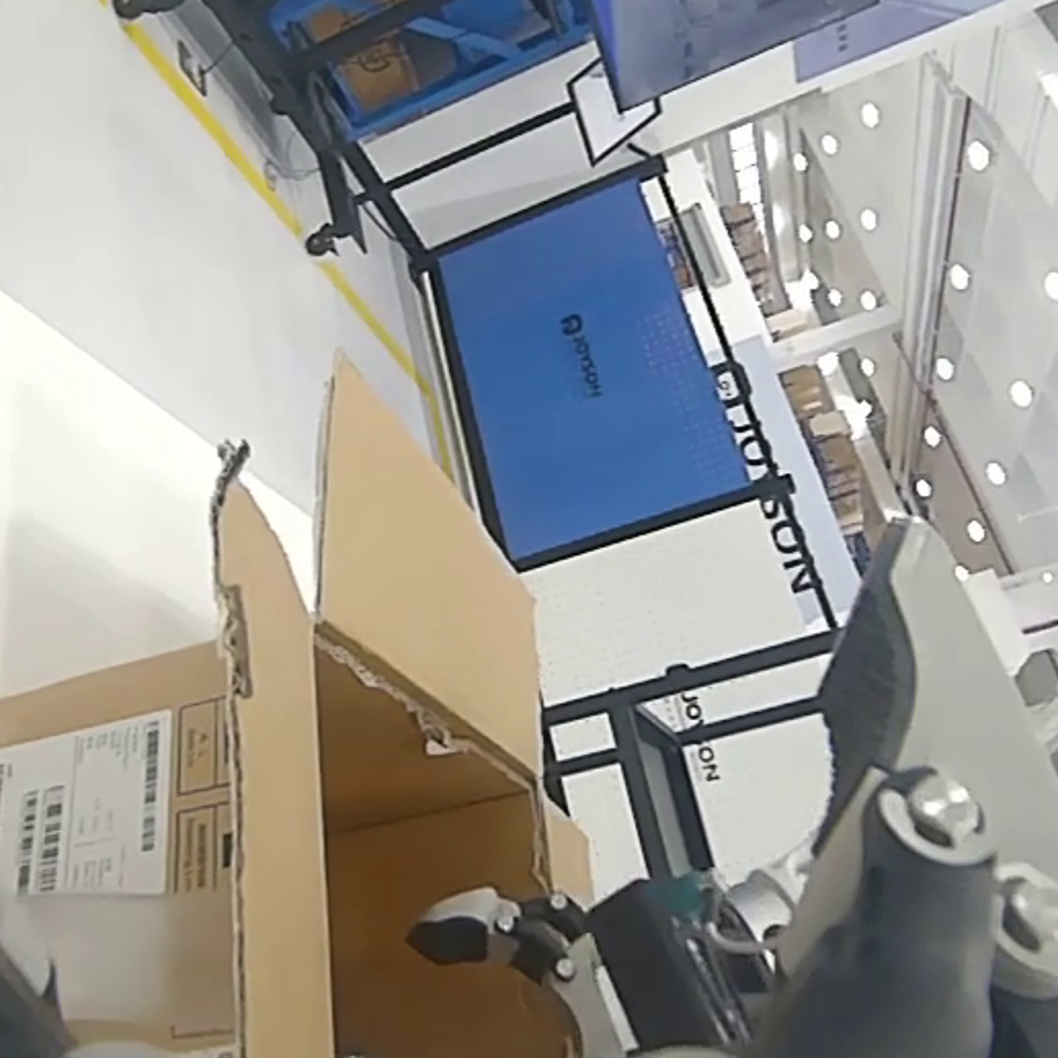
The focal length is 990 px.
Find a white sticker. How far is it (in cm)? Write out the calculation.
Position in the image: (66, 815)
Edge pixels: (67, 737), (72, 893)
Size in pixels = √((72 − 67)² + (893 − 737)²) = 156 px
Real size ≈ 5.5 cm
Depth = focal length × real size ÷ size in pixels = 990 × 5.5 ÷ 156 = 34.9 cm
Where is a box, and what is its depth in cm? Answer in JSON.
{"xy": [349, 763], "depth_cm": 49.6}
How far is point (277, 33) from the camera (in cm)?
285.8
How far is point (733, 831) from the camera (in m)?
3.059
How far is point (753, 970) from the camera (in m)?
0.398
